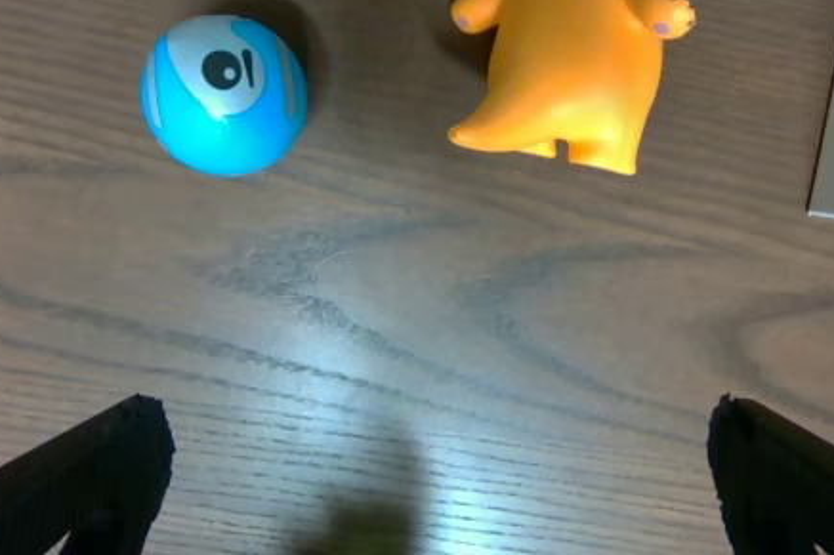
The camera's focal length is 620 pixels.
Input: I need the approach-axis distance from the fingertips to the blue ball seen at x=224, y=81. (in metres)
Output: The blue ball seen at x=224, y=81 is 0.132 metres ahead.
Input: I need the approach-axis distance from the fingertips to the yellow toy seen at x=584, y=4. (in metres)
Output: The yellow toy seen at x=584, y=4 is 0.145 metres ahead.
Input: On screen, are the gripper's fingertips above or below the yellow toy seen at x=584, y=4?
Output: The gripper's fingertips appear below the yellow toy seen at x=584, y=4 in the picture.
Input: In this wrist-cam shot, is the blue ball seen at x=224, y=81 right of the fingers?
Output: no
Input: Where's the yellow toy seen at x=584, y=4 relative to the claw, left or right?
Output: I'm going with right.
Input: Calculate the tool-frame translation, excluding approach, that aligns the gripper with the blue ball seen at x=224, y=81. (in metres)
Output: Go 0.069 metres left and 0.021 metres up.
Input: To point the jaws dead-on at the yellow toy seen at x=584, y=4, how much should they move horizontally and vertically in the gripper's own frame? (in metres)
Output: Move 0.051 metres right and 0.044 metres up.
